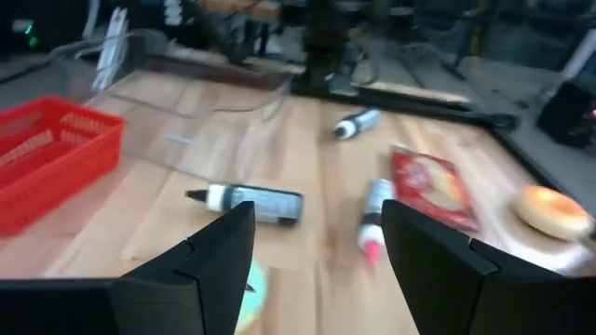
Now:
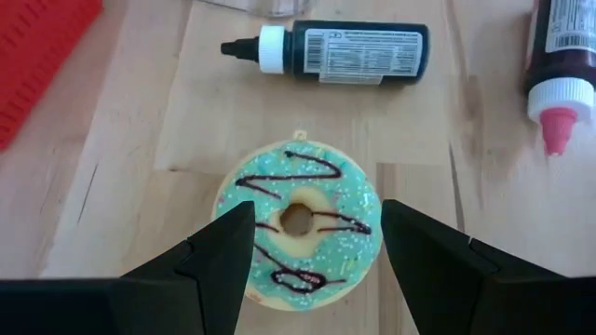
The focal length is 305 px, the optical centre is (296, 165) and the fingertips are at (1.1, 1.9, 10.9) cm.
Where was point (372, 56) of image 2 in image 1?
[271, 205]
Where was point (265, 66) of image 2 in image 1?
[210, 206]
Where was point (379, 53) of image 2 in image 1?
[274, 204]
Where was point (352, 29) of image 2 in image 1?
[260, 191]
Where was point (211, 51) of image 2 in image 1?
[179, 194]
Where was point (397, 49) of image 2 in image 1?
[284, 203]
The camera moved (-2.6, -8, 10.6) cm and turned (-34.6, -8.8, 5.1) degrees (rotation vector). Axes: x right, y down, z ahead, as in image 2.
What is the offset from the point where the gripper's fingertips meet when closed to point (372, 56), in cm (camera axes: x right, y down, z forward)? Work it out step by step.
Same point in image 1: (271, 205)
Lens distortion: small
With the camera's turn undone = (271, 205) rotated by (34.6, 8.8, -5.1) degrees = (314, 9)
Shift in x = 314 - 372 = -58 px
Pixels from centre = 314 - 296 = 18 px
Depth = (focal length * move right - pixels from centre * move ahead) / shift = (305 * (-2.6) - 18 * 10.6) / (-58) = (-793 - 190.8) / (-58) = -983.8 / (-58) = 17.0 cm
Right of the camera = (x - centre x) * depth / focal length = (372 - 296) * 17.0 / 305 = 4.2 cm
Down from the camera = (y - centre y) * depth / focal length = (56 - 165) * 17.0 / 305 = -6.1 cm
From the fingertips = (right, down, depth) - fingertips = (4.2, -6.1, 17.0) - (1.1, 1.9, 10.9) = (3.1, -8.0, 6.1) cm
Between the fingers? no
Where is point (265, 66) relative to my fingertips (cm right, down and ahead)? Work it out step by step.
Same point in image 1: (210, 206)
Lens distortion: small
With the camera's turn undone = (210, 206) rotated by (34.6, 8.8, -5.1) degrees = (249, 18)
Shift in y = 18 - 66 = -48 px
Pixels from centre = 18 - 165 = -147 px
Depth = (focal length * move down - pixels from centre * move ahead) / shift = (305 * (-8) - (-147) * 10.6) / (-48) = (-2440 - (-1558.2)) / (-48) = -881.8 / (-48) = 18.4 cm
Right of the camera = (x - centre x) * depth / focal length = (265 - 296) * 18.4 / 305 = -1.9 cm
Down from the camera = (y - centre y) * depth / focal length = (66 - 165) * 18.4 / 305 = -6.0 cm
From the fingertips = (right, down, depth) - fingertips = (-1.9, -6.0, 18.4) - (1.1, 1.9, 10.9) = (-3.0, -7.9, 7.5) cm
Between the fingers? no
